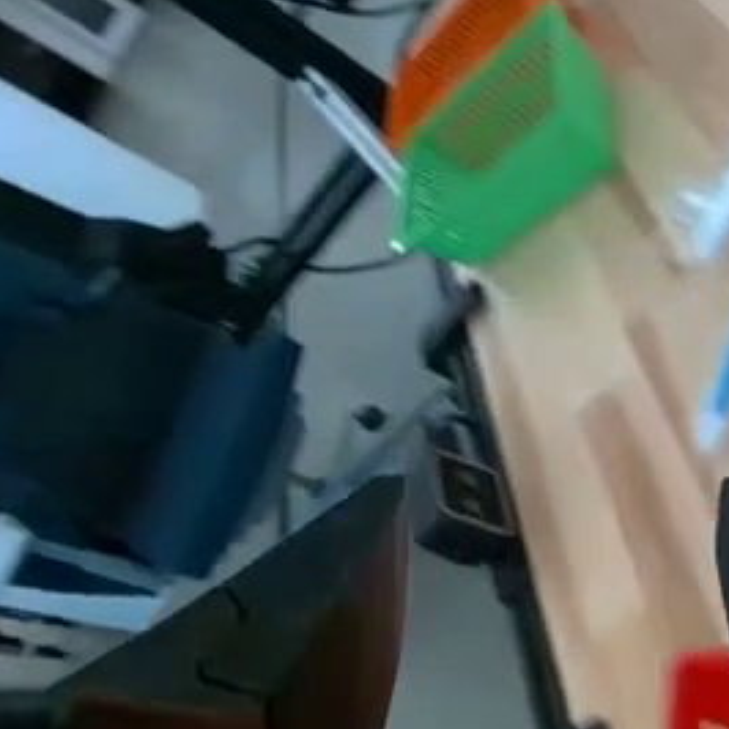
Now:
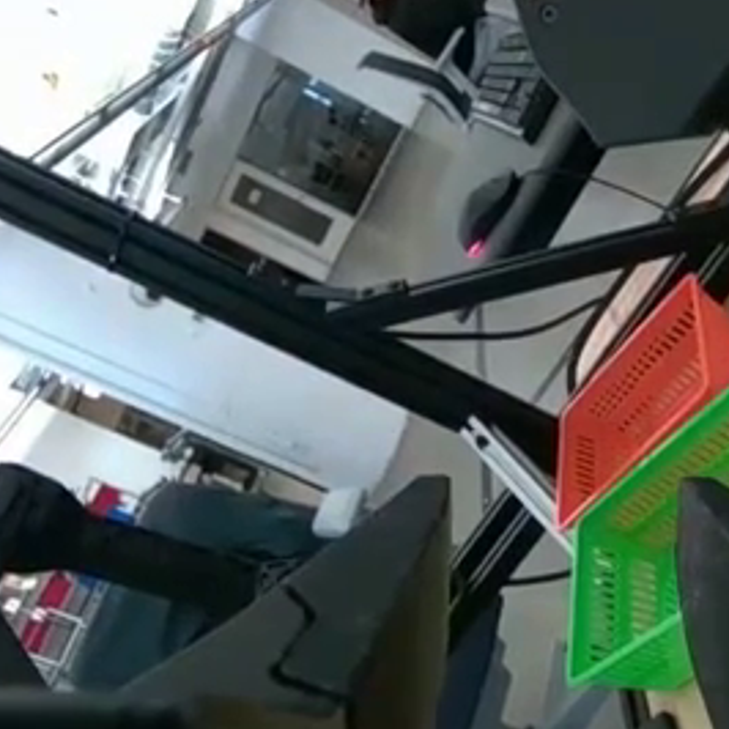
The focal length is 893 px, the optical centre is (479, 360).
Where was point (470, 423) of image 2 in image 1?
[305, 72]
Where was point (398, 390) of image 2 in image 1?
[240, 35]
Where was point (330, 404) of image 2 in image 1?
[113, 205]
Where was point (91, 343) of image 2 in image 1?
out of view
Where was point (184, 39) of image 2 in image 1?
out of view
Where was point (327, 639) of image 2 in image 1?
on the gripper
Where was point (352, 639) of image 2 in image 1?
on the gripper
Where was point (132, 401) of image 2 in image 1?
out of view
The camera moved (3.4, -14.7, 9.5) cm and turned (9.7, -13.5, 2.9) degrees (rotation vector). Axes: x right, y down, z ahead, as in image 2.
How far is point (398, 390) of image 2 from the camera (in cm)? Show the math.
Same point in image 1: (240, 35)
Lens distortion: small
Without the rotation = (240, 35) rotated by (-9.7, 13.5, -2.9) degrees = (451, 213)
Disparity in y = 213 - 390 = -177 px
Pixels from centre = 213 - 360 = -147 px
Depth = (focal length × move down - pixels from centre × move ahead) / disparity = (893 × (-14.7) - (-147) × 9.5) / (-177) = (-13127.1 - (-1396.5)) / (-177) = -11730.6 / (-177) = 66.3 cm
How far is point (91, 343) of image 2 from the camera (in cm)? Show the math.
Same point in image 1: out of view, so can't triangulate
Estimated depth ≈ 433.9 cm
